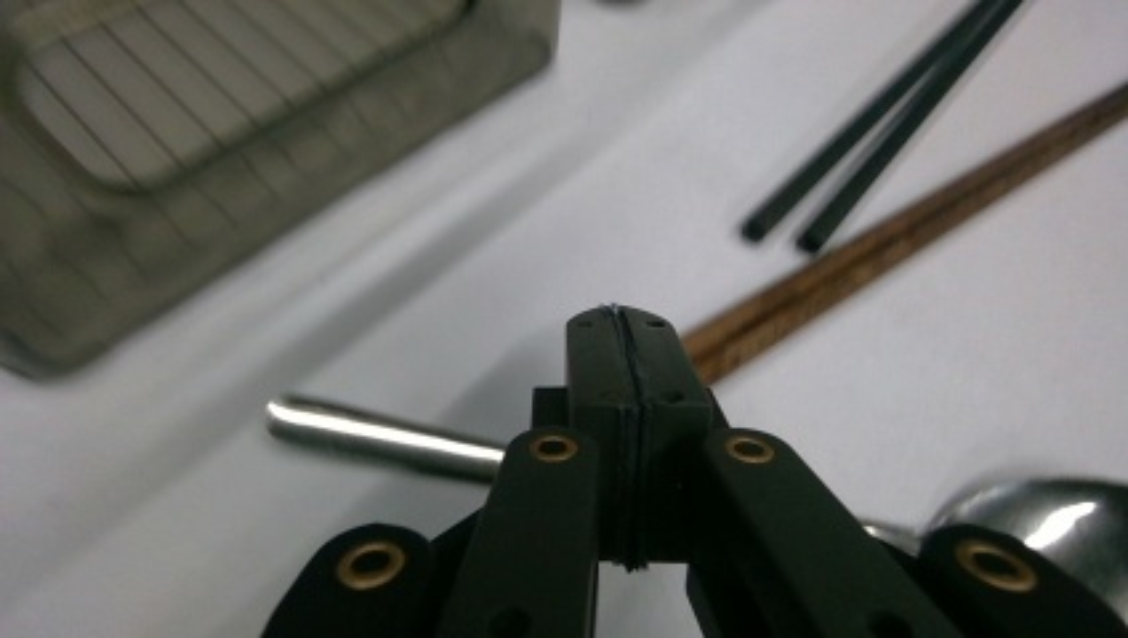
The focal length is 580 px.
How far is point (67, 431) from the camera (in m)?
0.11
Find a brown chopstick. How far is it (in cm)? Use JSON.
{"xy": [727, 341], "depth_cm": 13.4}
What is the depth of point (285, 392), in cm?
12.1
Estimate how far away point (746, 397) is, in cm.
12.9
